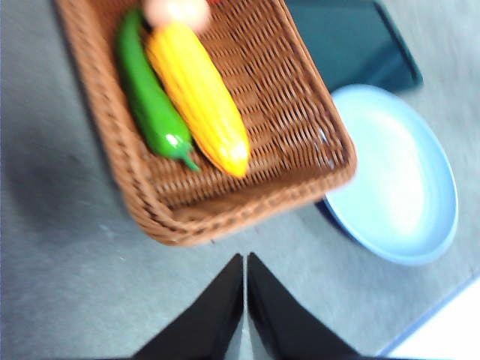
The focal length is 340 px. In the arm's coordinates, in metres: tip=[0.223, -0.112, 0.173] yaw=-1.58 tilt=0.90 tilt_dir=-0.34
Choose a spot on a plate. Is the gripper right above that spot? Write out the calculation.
Plate: pixel (397, 206)
Spot straight below the gripper: (167, 311)
Gap right in the picture: about 0.251 m
Gap up in the picture: about 0.121 m
Picture right, in the arm's axes = (cos(yaw), sin(yaw)) = (cos(-1.58), sin(-1.58)) = (-0.009, -1.000)
Picture up, in the arm's axes = (-sin(yaw), cos(yaw)) = (1.000, -0.009)
Move = gap right * picture right + gap up * picture up = 0.251 * (-0.009, -1.000) + 0.121 * (1.000, -0.009) = (0.119, -0.252) m
New position = tip + move = (0.223, -0.112) + (0.119, -0.252) = (0.342, -0.364) m
Length of the move = sqrt(0.119^2 + (-0.252)^2) = 0.279 m
Lined up (within 0.02 m)? 0.279 >= 0.02, so no
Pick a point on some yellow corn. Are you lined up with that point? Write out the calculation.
Yellow corn: pixel (185, 69)
Spot straight below the gripper: (167, 311)
Gap right in the picture: about -0.016 m (measured parallel to the ground, though from here the point appears right of the landing spot)
Gap up in the picture: about 0.174 m
Picture right, in the arm's axes = (cos(yaw), sin(yaw)) = (cos(-1.58), sin(-1.58)) = (-0.009, -1.000)
Picture up, in the arm's axes = (-sin(yaw), cos(yaw)) = (1.000, -0.009)
Move = gap right * picture right + gap up * picture up = -0.016 * (-0.009, -1.000) + 0.174 * (1.000, -0.009) = (0.174, 0.014) m
New position = tip + move = (0.223, -0.112) + (0.174, 0.014) = (0.397, -0.098) m
Length of the move = sqrt(0.174^2 + 0.014^2) = 0.175 m
Lined up (within 0.02 m)? 0.175 >= 0.02, so no
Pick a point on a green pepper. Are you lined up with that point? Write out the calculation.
Green pepper: pixel (166, 131)
Spot straight below the gripper: (167, 311)
Gap right in the picture: about -0.023 m
Gap up in the picture: about 0.124 m
Picture right, in the arm's axes = (cos(yaw), sin(yaw)) = (cos(-1.58), sin(-1.58)) = (-0.009, -1.000)
Picture up, in the arm's axes = (-sin(yaw), cos(yaw)) = (1.000, -0.009)
Move = gap right * picture right + gap up * picture up = -0.023 * (-0.009, -1.000) + 0.124 * (1.000, -0.009) = (0.124, 0.022) m
New position = tip + move = (0.223, -0.112) + (0.124, 0.022) = (0.347, -0.090) m
Length of the move = sqrt(0.124^2 + 0.022^2) = 0.126 m
Lined up (within 0.02 m)? 0.126 >= 0.02, so no
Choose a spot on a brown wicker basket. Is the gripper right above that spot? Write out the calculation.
Brown wicker basket: pixel (304, 157)
Spot straight below the gripper: (167, 311)
Gap right in the picture: about 0.110 m
Gap up in the picture: about 0.138 m
Picture right, in the arm's axes = (cos(yaw), sin(yaw)) = (cos(-1.58), sin(-1.58)) = (-0.009, -1.000)
Picture up, in the arm's axes = (-sin(yaw), cos(yaw)) = (1.000, -0.009)
Move = gap right * picture right + gap up * picture up = 0.110 * (-0.009, -1.000) + 0.138 * (1.000, -0.009) = (0.137, -0.111) m
New position = tip + move = (0.223, -0.112) + (0.137, -0.111) = (0.360, -0.223) m
Length of the move = sqrt(0.137^2 + (-0.111)^2) = 0.176 m
Lined up (within 0.02 m)? 0.176 >= 0.02, so no
